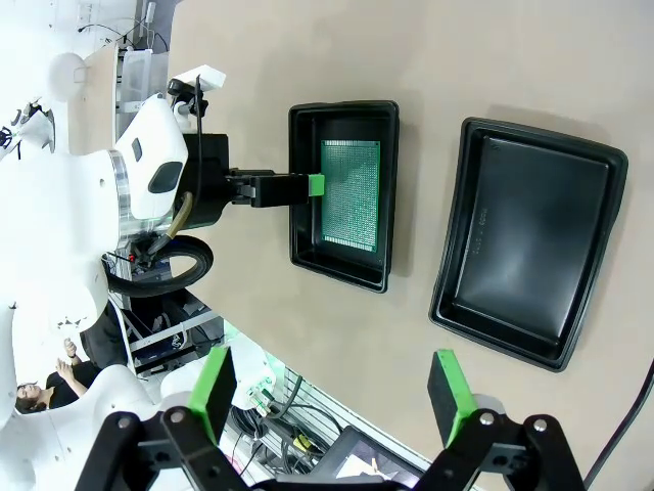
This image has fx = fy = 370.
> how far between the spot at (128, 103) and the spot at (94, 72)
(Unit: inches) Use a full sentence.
Between the spot at (128, 103) and the spot at (94, 72), the distance is 12.8 in.
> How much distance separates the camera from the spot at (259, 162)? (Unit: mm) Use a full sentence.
The camera is separated from the spot at (259, 162) by 493 mm.
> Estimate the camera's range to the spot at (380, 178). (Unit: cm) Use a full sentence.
The depth of the spot at (380, 178) is 37.1 cm.
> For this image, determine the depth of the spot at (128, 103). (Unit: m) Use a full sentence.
From the lens, the spot at (128, 103) is about 1.353 m away.
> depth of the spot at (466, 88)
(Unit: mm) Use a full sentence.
From the viewpoint of this photo, the spot at (466, 88) is 288 mm away.
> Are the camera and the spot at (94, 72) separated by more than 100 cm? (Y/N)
Y
